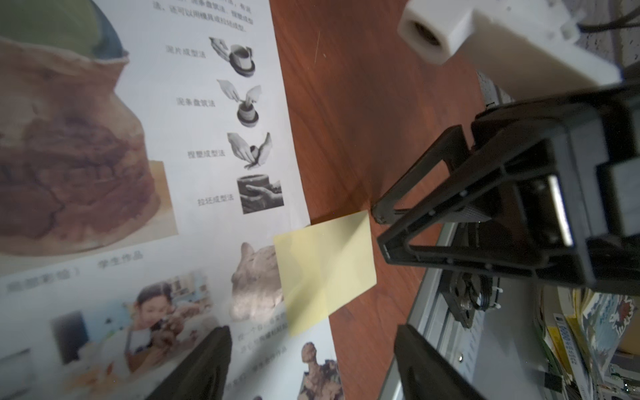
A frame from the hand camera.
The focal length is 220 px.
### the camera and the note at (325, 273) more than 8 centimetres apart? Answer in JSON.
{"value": true}

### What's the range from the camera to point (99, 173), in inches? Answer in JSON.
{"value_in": 2.9}

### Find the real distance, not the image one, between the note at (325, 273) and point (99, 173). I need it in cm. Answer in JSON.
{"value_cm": 10.9}

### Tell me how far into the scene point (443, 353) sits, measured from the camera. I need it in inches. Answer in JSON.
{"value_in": 8.4}

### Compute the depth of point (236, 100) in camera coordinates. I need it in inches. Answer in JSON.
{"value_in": 4.2}

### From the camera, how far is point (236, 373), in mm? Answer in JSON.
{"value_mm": 98}

